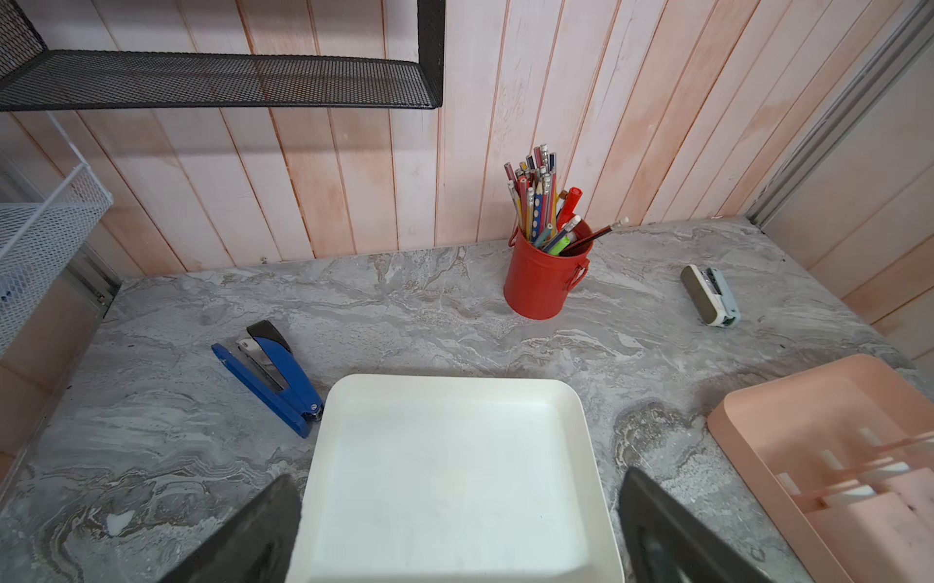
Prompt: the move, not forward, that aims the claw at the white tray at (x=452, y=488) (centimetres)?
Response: 0.6 centimetres left and 21.3 centimetres down, then it's aligned.

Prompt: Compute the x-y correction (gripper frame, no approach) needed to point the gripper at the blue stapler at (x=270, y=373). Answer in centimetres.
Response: The in-plane displacement from the gripper axis to the blue stapler at (x=270, y=373) amounts to 20.8 centimetres left and 14.4 centimetres down.

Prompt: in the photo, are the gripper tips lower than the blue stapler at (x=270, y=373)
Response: Yes.

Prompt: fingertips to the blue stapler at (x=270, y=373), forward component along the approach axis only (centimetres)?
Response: The blue stapler at (x=270, y=373) is 22.5 centimetres ahead.

